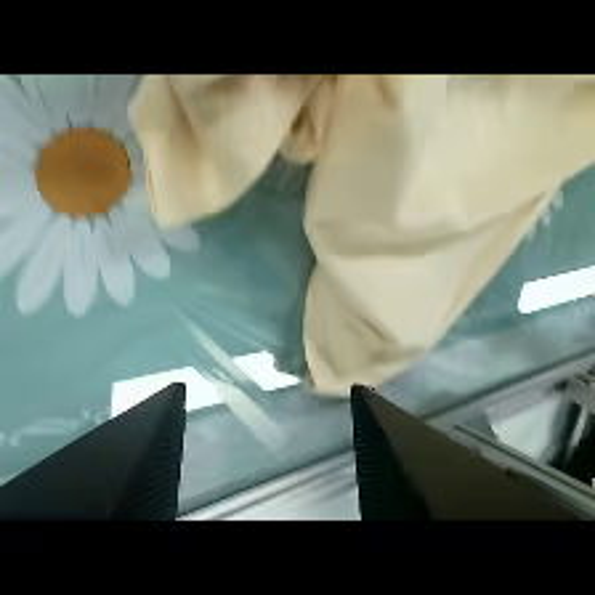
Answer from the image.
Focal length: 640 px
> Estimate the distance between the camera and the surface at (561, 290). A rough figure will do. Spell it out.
twenty inches
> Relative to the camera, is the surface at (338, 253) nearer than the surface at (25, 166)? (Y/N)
N
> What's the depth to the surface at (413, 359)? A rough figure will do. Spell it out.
fifteen inches
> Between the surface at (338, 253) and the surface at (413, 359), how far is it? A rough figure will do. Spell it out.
four inches
